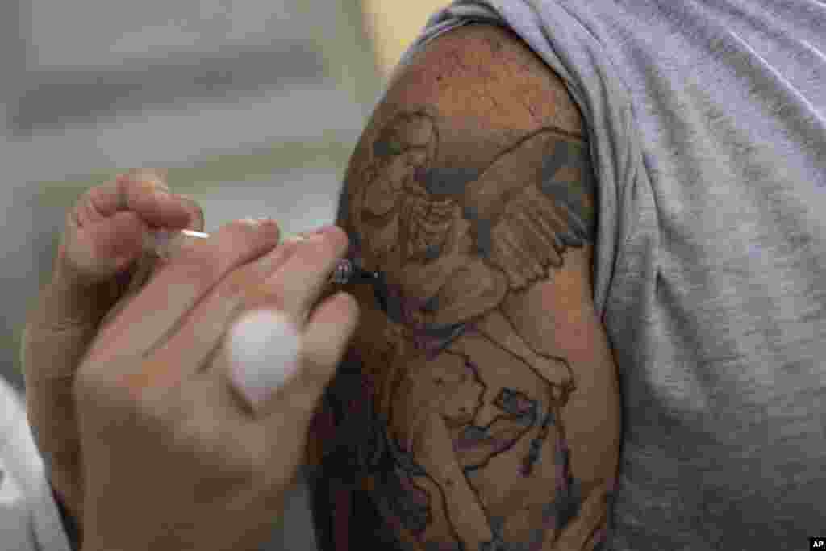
how wide would u say the white cotton ball is
Answer in a sentence.
The white cotton ball measures 2.5 cm across.
whats closer to the camera the syringe or the white cotton ball
Answer in a sentence.
In the comparison between the syringe and the white cotton ball, the closer to the camera is the white cotton ball.
From the image, estimate how long the syringe really is. Answer in a sentence.
From one end to the other, the syringe is roughly 9.8 cm.
